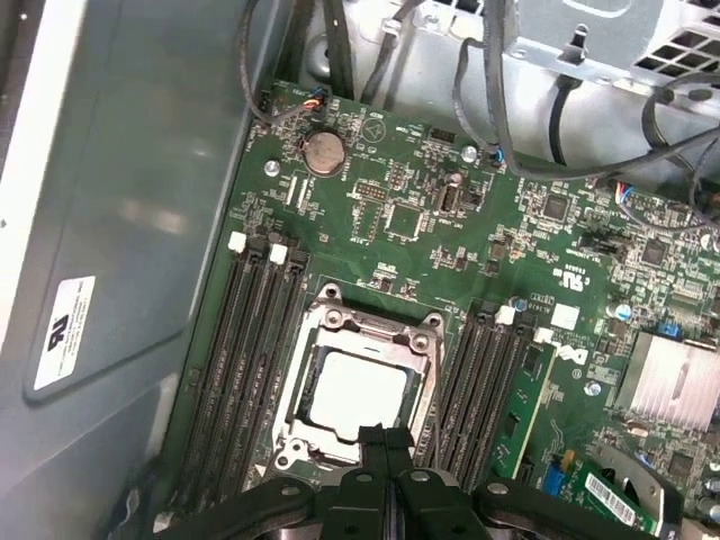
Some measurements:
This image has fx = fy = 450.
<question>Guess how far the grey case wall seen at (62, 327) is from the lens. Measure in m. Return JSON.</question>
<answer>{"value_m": 0.121}</answer>
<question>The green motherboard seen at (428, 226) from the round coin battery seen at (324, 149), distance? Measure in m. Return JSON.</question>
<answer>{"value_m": 0.067}</answer>
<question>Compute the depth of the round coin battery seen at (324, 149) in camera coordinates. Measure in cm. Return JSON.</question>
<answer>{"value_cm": 22.4}</answer>
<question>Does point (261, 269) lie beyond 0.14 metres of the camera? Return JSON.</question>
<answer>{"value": true}</answer>
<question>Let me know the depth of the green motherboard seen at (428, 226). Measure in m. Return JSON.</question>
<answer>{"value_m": 0.234}</answer>
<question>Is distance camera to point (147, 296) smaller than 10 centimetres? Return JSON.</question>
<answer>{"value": false}</answer>
